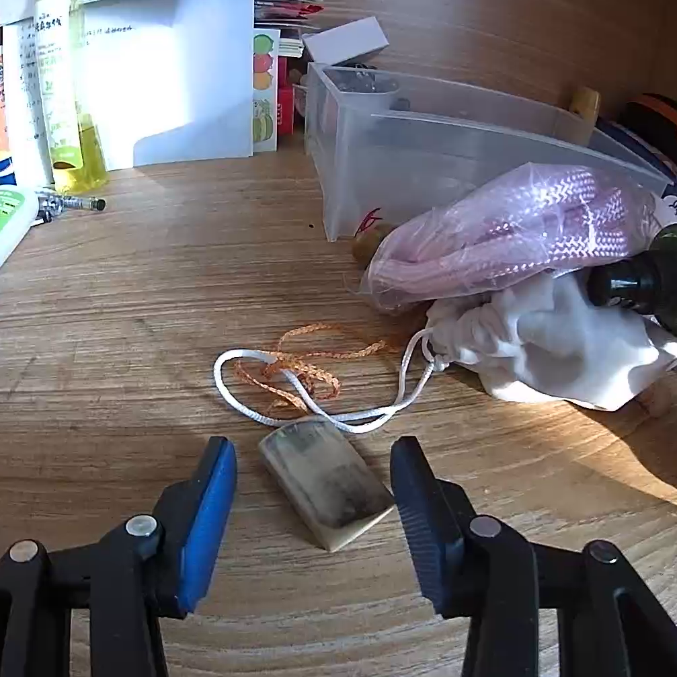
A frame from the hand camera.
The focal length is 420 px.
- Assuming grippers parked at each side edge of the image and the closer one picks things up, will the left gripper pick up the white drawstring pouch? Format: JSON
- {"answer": "no"}
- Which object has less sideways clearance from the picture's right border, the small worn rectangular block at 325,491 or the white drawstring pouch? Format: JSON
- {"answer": "the white drawstring pouch"}
